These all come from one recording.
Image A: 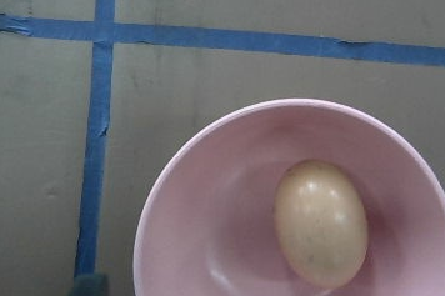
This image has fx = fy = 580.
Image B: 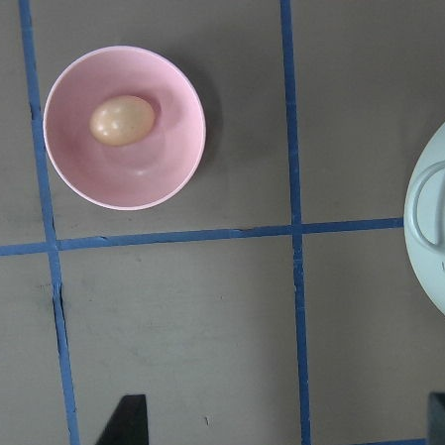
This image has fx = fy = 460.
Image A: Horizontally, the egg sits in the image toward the right.
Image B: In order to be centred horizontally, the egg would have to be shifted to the right.
